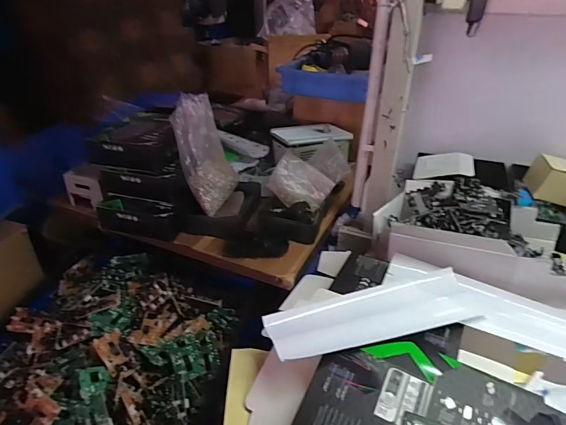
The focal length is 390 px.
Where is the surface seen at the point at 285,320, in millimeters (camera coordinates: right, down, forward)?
(3, 136, 495)

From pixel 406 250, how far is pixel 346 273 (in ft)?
0.32

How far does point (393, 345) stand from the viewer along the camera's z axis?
0.48m

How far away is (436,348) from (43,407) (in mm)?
529

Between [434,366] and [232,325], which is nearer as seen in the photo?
[434,366]

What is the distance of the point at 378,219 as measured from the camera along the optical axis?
67.8 cm

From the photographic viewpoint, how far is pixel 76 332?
665 millimetres

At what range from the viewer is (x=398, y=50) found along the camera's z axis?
1.902 feet

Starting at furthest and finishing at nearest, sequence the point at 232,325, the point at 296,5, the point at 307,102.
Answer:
1. the point at 296,5
2. the point at 307,102
3. the point at 232,325

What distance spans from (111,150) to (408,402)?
0.66 metres

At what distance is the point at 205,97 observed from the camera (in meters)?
0.73

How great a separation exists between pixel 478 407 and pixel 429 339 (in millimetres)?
95

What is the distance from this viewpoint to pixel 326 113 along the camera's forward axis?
1036mm

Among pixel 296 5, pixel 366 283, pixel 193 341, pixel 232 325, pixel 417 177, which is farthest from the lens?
pixel 296 5

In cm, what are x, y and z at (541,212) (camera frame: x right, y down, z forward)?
(50.1, 0.1, 77.7)

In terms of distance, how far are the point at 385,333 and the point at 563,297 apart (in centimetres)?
26.8

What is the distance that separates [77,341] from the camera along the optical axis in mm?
657

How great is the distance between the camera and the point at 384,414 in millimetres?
420

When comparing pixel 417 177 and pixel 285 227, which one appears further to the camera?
pixel 417 177

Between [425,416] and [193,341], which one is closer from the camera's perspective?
[425,416]

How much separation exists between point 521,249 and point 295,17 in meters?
1.25

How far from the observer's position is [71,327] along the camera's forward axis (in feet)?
2.24

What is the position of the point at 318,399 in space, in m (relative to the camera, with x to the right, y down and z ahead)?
(0.039, 0.207, 0.436)
